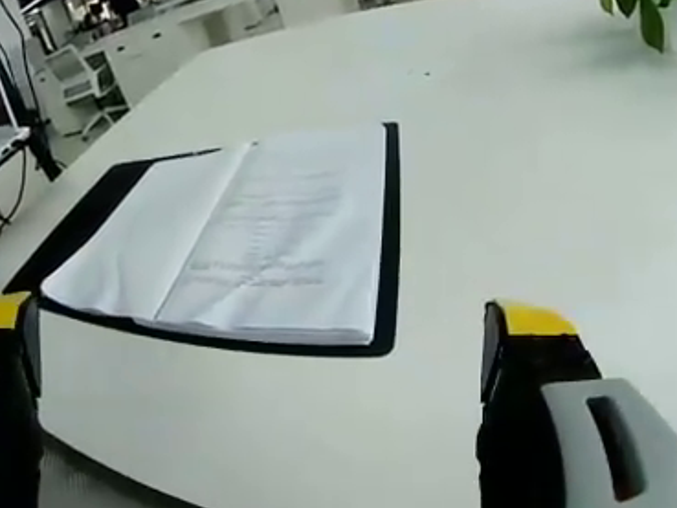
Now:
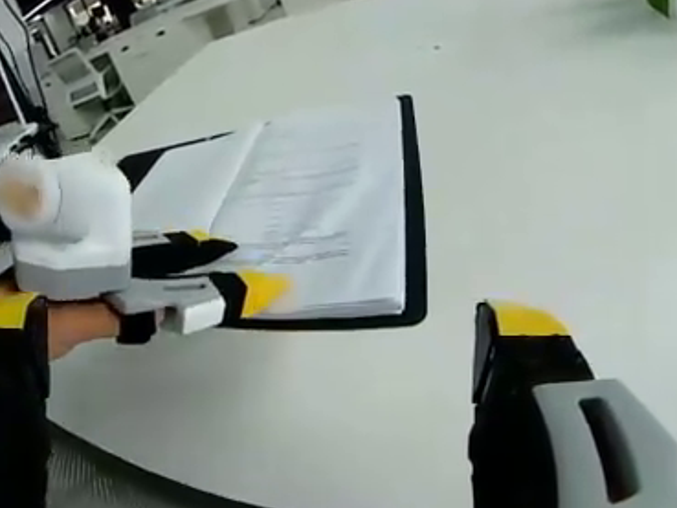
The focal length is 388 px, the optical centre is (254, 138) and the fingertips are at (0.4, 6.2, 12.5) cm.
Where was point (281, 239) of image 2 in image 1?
[260, 262]
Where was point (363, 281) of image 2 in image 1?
[336, 310]
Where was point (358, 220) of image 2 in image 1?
[335, 250]
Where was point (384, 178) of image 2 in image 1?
[363, 210]
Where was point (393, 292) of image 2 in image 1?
[363, 324]
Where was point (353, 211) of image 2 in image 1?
[331, 241]
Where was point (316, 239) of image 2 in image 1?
[293, 265]
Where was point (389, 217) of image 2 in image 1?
[365, 249]
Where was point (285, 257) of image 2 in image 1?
[263, 280]
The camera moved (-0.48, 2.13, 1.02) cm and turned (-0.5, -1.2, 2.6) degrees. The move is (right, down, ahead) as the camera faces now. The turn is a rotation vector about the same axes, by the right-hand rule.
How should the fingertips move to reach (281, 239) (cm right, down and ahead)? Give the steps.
Same point in image 1: (260, 262)
Lens distortion: too large to triangulate
Estimated depth ≈ 31.7 cm
Right of the camera ≈ 2.3 cm
Down from the camera ≈ 8.4 cm
From the fingertips = (right, down, depth) - fingertips = (2.3, 8.4, 31.7) - (0.4, 6.2, 12.5) = (1.9, 2.2, 19.2) cm
Between the fingers? no
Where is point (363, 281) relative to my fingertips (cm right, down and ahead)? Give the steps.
Same point in image 1: (336, 310)
Lens distortion: too large to triangulate
Estimated depth ≈ 24.3 cm
Right of the camera ≈ 7.4 cm
Down from the camera ≈ 9.6 cm
From the fingertips = (right, down, depth) - fingertips = (7.4, 9.6, 24.3) - (0.4, 6.2, 12.5) = (7.0, 3.4, 11.8) cm
Between the fingers? no
